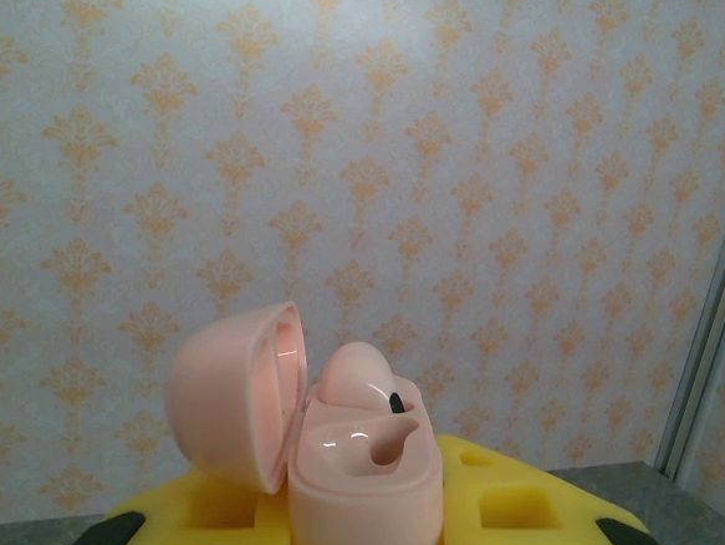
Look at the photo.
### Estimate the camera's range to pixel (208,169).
19.7 inches

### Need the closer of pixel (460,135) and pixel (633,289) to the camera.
pixel (460,135)

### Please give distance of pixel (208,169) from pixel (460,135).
11.5 inches

